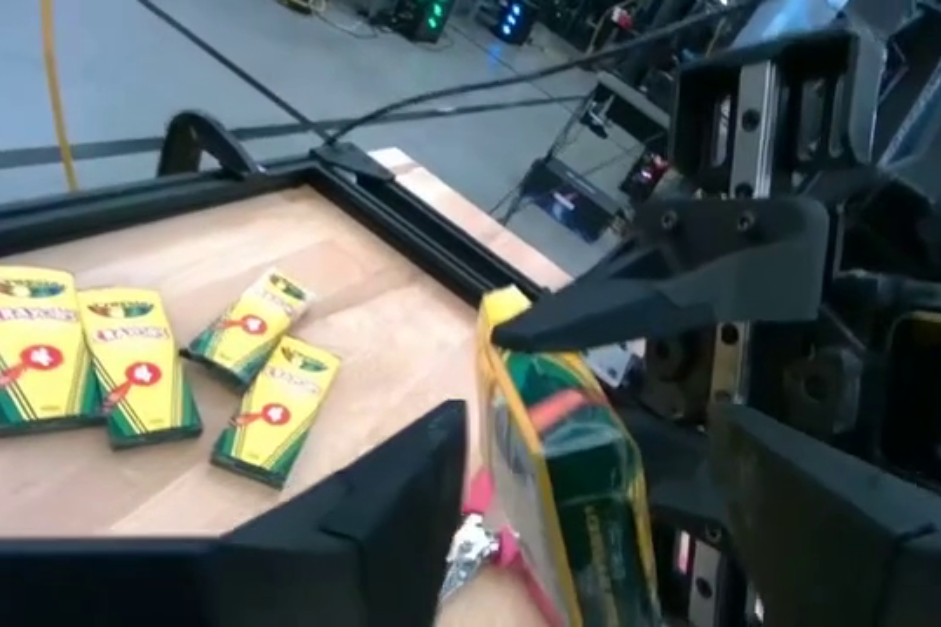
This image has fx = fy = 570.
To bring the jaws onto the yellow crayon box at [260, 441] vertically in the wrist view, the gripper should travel 0.099 m down.
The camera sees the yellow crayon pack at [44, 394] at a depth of 0.245 m.
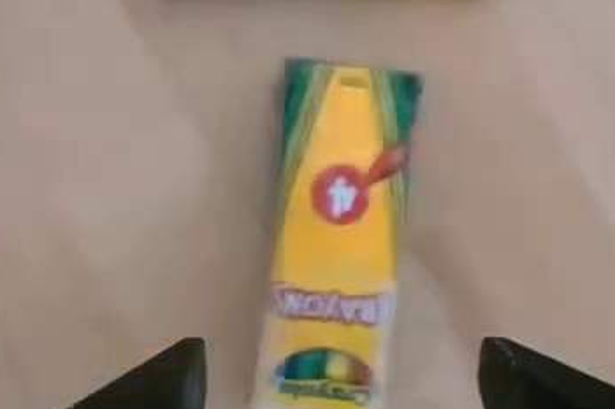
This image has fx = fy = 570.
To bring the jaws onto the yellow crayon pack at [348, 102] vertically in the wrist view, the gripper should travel 0.043 m up.
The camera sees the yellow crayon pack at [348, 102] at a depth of 0.146 m.
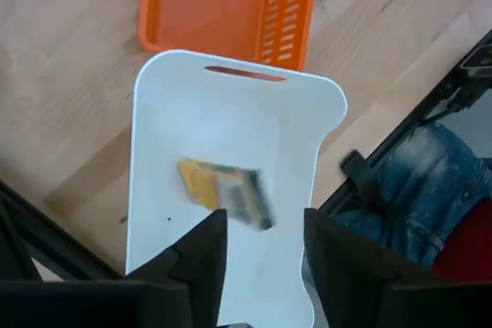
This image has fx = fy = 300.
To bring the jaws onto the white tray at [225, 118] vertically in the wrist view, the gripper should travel 0.008 m up.
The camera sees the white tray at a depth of 0.255 m.
